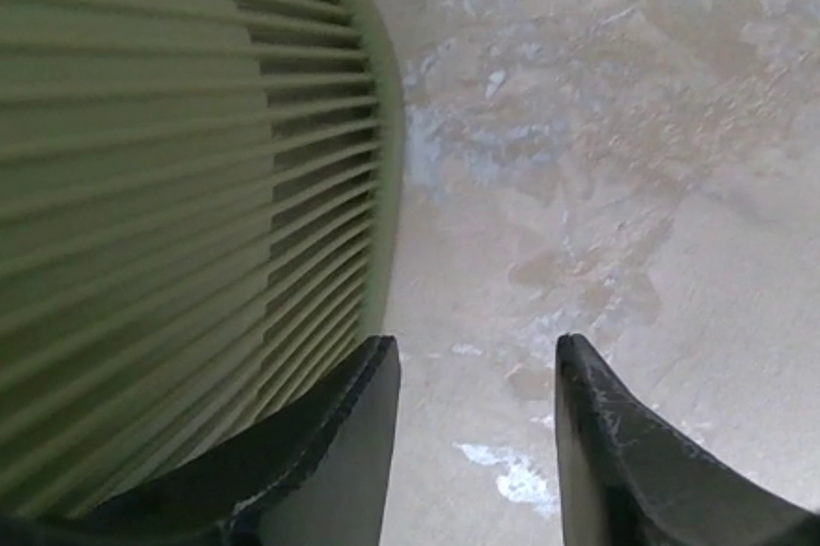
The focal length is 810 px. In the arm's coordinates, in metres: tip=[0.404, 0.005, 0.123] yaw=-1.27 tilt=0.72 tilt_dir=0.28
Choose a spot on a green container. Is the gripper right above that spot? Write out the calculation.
Green container: pixel (64, 88)
Where the gripper would land: (490, 253)
Offset right in the image ≈ -0.053 m
Offset up in the image ≈ 0.046 m
Image right, in the arm's axes = (cos(yaw), sin(yaw)) = (cos(-1.27), sin(-1.27)) = (0.296, -0.955)
Image up, in the arm's axes = (-sin(yaw), cos(yaw)) = (0.955, 0.296)
Move = offset right · image right + offset up · image up = -0.053 · (0.296, -0.955) + 0.046 · (0.955, 0.296) = (0.028, 0.064) m
Target = tip + move = (0.404, 0.005) + (0.028, 0.064) = (0.432, 0.069) m
Length of the move = √(0.028² + 0.064²) = 0.070 m
Lined up (within 0.02 m)? 0.070 ≥ 0.02, so no
